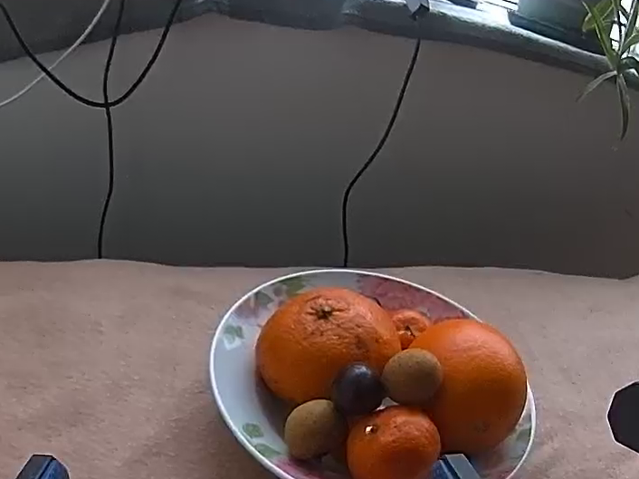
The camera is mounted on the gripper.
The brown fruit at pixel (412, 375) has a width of 3 cm.
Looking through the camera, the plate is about 27 cm away.
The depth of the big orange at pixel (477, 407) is 23 cm.
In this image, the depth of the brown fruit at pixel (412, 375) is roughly 23 cm.
